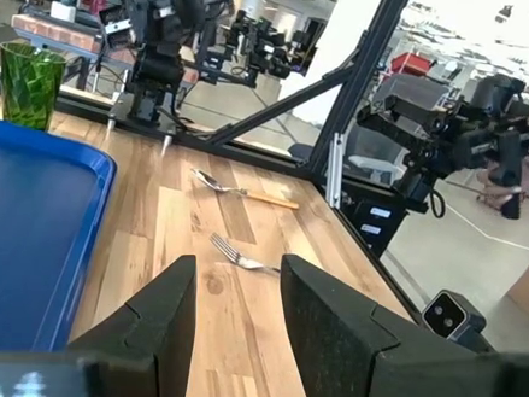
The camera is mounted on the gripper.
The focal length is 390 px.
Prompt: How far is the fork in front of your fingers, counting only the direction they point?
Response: 31.2 cm

